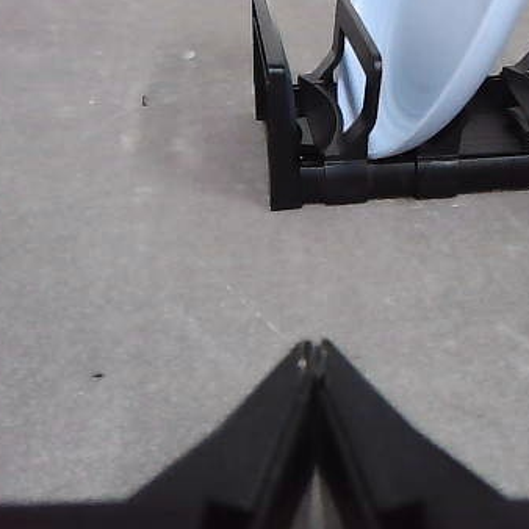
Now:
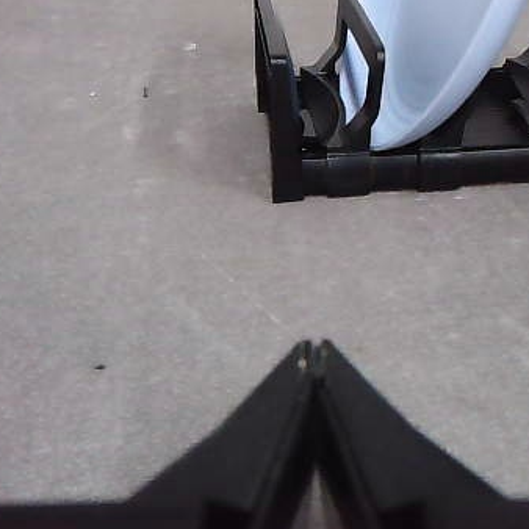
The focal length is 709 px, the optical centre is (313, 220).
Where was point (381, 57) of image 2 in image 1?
[378, 65]
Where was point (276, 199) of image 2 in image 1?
[274, 207]
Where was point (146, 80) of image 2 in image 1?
[145, 89]
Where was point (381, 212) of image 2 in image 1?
[378, 219]
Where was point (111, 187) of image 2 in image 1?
[110, 195]
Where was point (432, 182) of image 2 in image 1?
[430, 189]
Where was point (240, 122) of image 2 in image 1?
[238, 130]
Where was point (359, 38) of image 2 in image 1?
[356, 46]
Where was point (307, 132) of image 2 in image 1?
[305, 140]
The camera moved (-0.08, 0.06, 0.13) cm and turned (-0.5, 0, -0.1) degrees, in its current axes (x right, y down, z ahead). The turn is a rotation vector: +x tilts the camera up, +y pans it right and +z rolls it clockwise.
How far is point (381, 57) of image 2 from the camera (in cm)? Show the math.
Match in image 1: (378, 65)
Lens distortion: small
Without the rotation = (378, 65) rotated by (0.5, 0, 0.1) degrees = (378, 59)
Parallax in x = 378 - 381 = -3 px, too small to triangulate
Depth ≈ 34.7 cm
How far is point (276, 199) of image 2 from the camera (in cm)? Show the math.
Match in image 1: (274, 207)
Lens distortion: small
Without the rotation = (274, 207) rotated by (0.5, 0, 0.1) degrees = (274, 201)
Parallax in x = 274 - 276 = -2 px, too small to triangulate
Depth ≈ 36.9 cm
